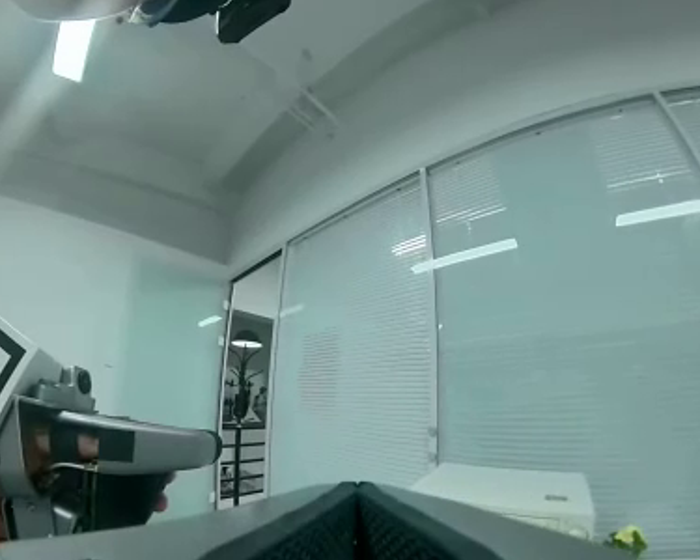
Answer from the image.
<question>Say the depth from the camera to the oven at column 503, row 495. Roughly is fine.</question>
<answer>42 centimeters.</answer>
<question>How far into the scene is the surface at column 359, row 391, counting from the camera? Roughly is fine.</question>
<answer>117 centimeters.</answer>
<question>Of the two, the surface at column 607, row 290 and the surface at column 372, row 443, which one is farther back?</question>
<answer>The surface at column 372, row 443.</answer>
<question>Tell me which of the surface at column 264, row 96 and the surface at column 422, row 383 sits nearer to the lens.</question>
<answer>The surface at column 422, row 383.</answer>
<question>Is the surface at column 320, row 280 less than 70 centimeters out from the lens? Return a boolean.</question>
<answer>False</answer>
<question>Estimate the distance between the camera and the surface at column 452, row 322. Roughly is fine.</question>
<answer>100 centimeters.</answer>
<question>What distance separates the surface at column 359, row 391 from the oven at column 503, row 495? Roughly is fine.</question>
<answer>80 centimeters.</answer>
